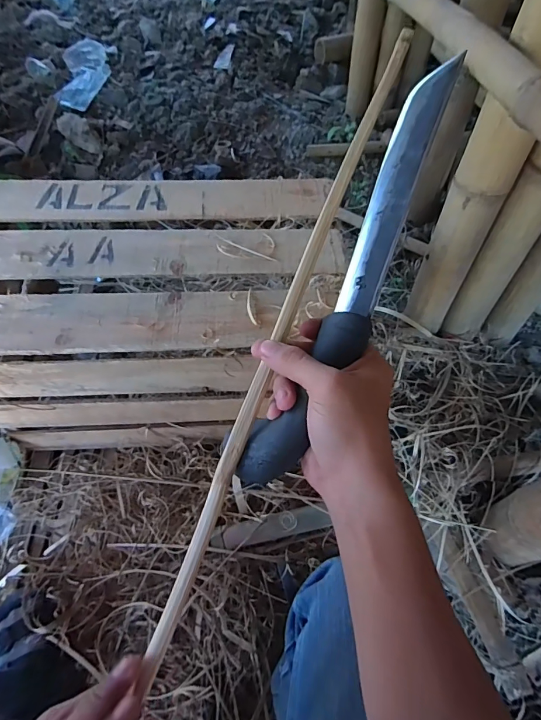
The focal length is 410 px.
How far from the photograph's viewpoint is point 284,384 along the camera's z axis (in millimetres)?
277

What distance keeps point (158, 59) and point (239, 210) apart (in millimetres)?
1369

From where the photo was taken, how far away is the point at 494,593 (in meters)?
0.609

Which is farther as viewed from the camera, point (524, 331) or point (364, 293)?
point (524, 331)

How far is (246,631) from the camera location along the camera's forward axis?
64.2 centimetres

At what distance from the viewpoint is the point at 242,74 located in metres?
1.537

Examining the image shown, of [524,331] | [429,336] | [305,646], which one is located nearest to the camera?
[305,646]

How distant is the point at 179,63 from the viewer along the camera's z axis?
159.3 centimetres

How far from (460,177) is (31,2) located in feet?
7.206

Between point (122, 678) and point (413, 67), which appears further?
point (413, 67)

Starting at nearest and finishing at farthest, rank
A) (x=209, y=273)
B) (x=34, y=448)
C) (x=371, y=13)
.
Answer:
(x=209, y=273)
(x=34, y=448)
(x=371, y=13)

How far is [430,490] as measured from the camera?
68.8 centimetres

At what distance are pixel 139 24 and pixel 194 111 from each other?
678mm

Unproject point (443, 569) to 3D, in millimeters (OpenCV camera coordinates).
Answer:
(271, 328, 638)

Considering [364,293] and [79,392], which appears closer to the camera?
[364,293]

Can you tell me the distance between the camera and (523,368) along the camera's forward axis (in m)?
0.900

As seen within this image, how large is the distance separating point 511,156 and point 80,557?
0.926 metres

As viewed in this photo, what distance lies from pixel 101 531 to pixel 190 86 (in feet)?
4.995

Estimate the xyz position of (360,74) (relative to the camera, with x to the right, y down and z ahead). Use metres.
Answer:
(0.288, -0.911, 1.301)

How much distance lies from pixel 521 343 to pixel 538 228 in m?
0.358

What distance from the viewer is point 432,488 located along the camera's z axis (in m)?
0.687

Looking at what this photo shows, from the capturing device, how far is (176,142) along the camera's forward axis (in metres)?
1.356

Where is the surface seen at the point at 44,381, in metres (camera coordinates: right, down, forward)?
(-0.313, 0.029, 0.563)
